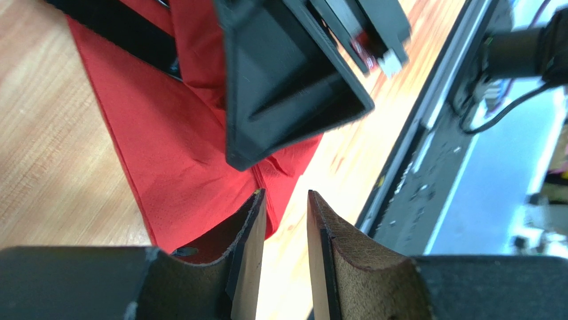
Tell me how far it is between point 227,255 and point 202,244. (Unit: centimetres) Leave out the unit.

1.4

Distance of point 202,244 from the lens (centimetres)? Leave out the unit.

8.0

Next: depth of point 275,185 minus depth of point 350,14. (Unit: centimetres) Leave out the unit.

10.5

Point 524,90 and point 227,255: which is further from the camera?

point 524,90

Need depth of point 336,301 from the camera. (Unit: centimetres) Leave out the unit.

6.3

How far is point 434,137 from where the picture was taken (centimetres)? Leave out the unit.

35.0

